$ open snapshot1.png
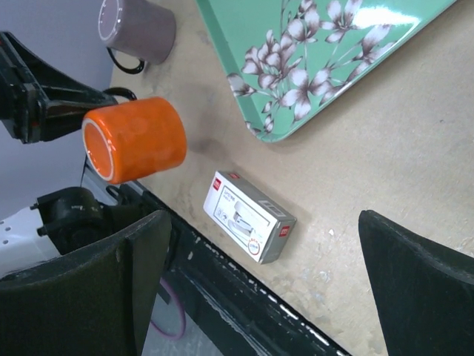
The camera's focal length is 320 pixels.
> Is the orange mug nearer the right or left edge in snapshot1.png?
left
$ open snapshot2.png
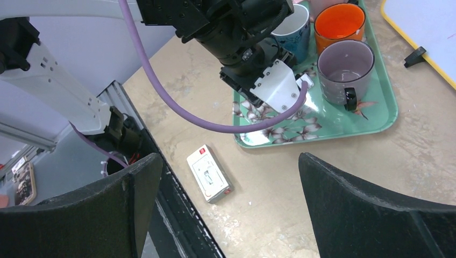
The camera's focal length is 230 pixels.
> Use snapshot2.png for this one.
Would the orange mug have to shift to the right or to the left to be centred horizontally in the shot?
left
